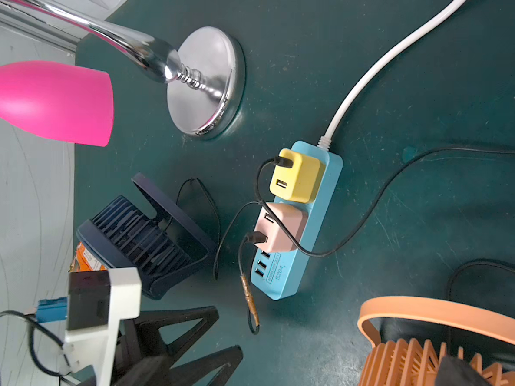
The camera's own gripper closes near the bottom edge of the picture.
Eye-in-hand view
Robot, how far forward along the gripper's axis is the light-blue power strip at (280, 280) from your fingertips?
A: 40.9 cm B: 8.6 cm C: 18.7 cm D: 89.2 cm
C
How far should you strafe to line up with the light-blue power strip at (280, 280), in cm?
Left by 1.3 cm.
how far forward must the claw go to be level with the pink plug adapter at (292, 215)
A: 32.3 cm B: 84.8 cm C: 52.3 cm D: 19.9 cm
D
How far are the pincers' tips from the yellow plug at (294, 183)?
A: 19.3 cm B: 36.5 cm
A
